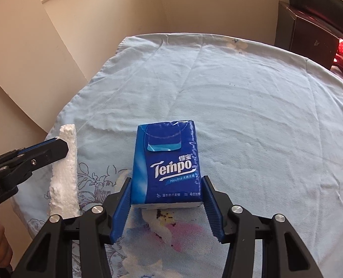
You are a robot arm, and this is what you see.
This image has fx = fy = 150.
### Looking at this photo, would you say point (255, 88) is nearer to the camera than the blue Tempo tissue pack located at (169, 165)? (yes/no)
no

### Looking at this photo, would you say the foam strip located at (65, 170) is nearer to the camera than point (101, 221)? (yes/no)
no

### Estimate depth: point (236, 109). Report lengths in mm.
about 166 mm

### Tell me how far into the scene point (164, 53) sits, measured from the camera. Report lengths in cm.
about 26.0 cm

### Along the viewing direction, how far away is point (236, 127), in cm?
about 15.4 cm

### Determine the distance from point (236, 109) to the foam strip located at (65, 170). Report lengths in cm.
about 19.3 cm

